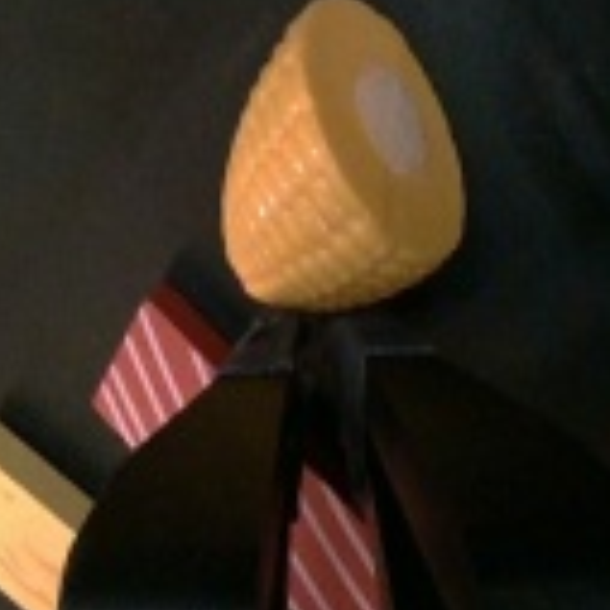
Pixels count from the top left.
Checking: how far is the spot at column 444, row 473 from my camera right now?
Answer: roughly 8.6 cm
Camera distance of the spot at column 160, row 554?
Answer: roughly 7.4 cm
between the spot at column 112, row 305 and the spot at column 160, row 607 which is further from camera
Answer: the spot at column 112, row 305
From where this photo was taken, how far away is the spot at column 473, row 530?
Answer: roughly 7.7 cm
If I drew a straight line from the spot at column 160, row 554 to the spot at column 112, row 305, how long would it be?
Answer: roughly 10.2 cm
